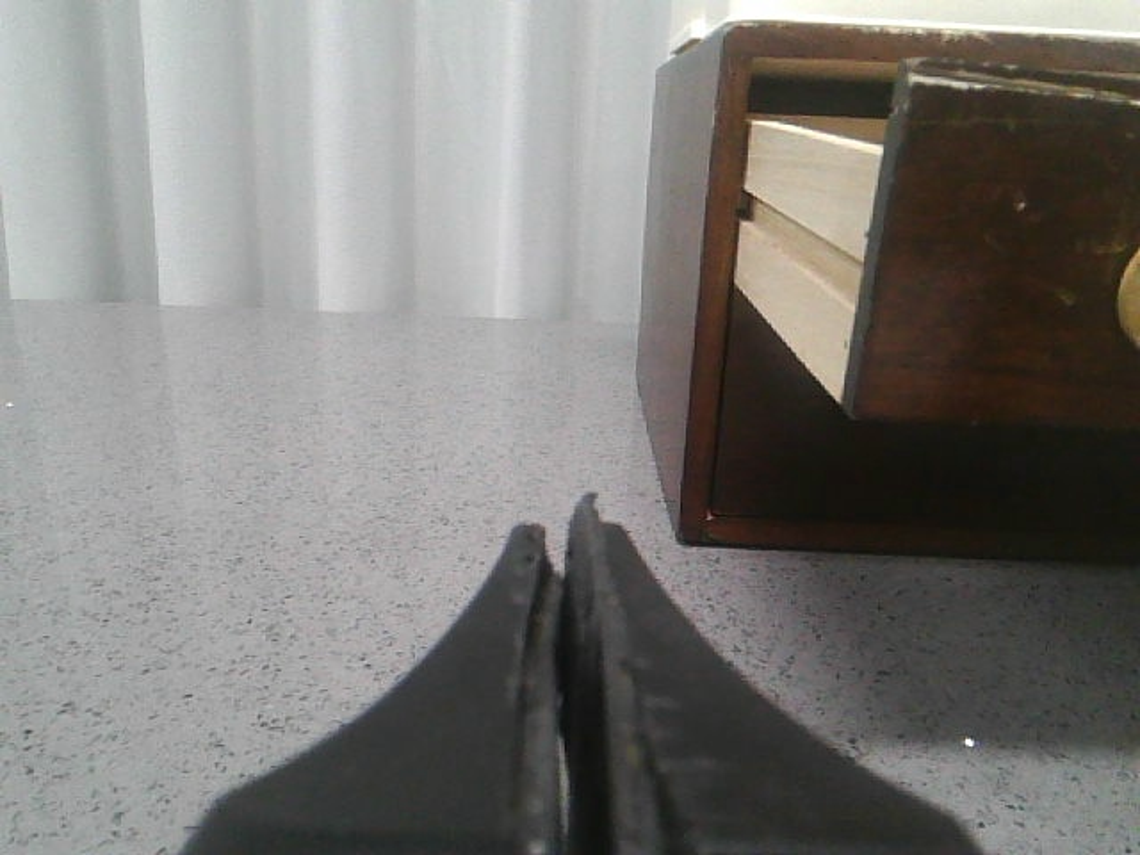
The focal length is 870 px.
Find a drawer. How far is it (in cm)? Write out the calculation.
Pixel: (936, 253)
Edges: (935, 420), (944, 60)
Apparent size = √((944 − 935)² + (420 − 60)²) = 360 px
True size ≈ 7.8 cm
Depth = focal length × true size / apparent size = 870 × 7.8 / 360 = 18.9 cm
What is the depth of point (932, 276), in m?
0.192
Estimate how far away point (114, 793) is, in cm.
23.0
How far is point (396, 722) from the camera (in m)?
0.066
